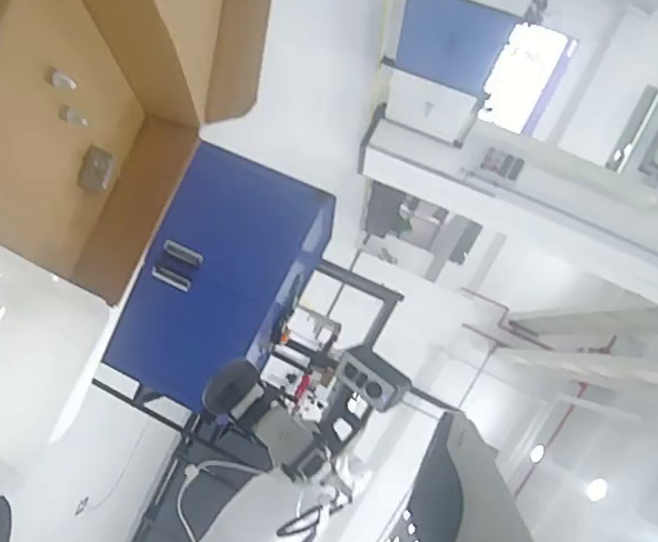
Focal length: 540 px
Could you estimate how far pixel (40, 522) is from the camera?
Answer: Approximately 7.9 ft
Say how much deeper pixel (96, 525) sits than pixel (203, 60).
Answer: Approximately 9.3 ft
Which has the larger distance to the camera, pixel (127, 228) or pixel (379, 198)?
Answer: Pixel (379, 198)
